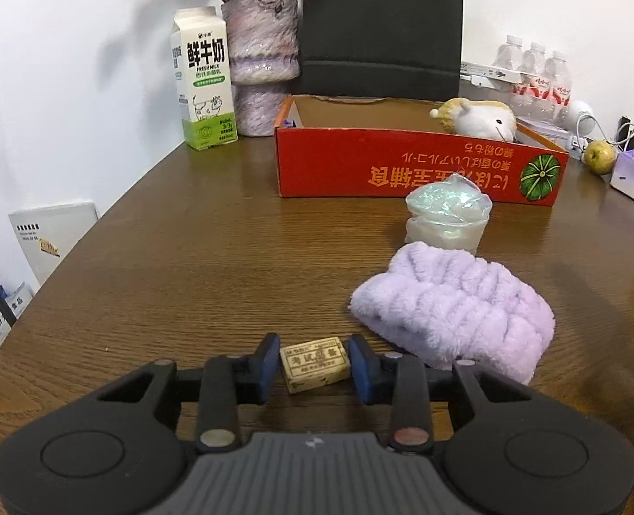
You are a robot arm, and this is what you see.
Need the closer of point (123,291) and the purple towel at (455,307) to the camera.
Point (123,291) and the purple towel at (455,307) differ in depth, and the closer of them is the purple towel at (455,307).

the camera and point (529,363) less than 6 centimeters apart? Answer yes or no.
No.

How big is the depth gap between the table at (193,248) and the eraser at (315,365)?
Compared with the eraser at (315,365), the table at (193,248) is farther from the lens by 11.5 centimeters.

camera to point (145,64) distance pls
Measured from the camera, point (145,64) is 53.4 centimeters away.

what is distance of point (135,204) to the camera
Seen from the camera, point (135,204) lies at a depth of 33.2 centimeters.

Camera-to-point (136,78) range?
Point (136,78) has a depth from the camera of 55.0 centimeters.

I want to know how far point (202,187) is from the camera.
Relative to the camera, point (202,187) sits at a depth of 35.8 centimeters.

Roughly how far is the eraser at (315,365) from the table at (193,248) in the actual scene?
Straight-line distance, the eraser at (315,365) to the table at (193,248): 16.2 centimeters.

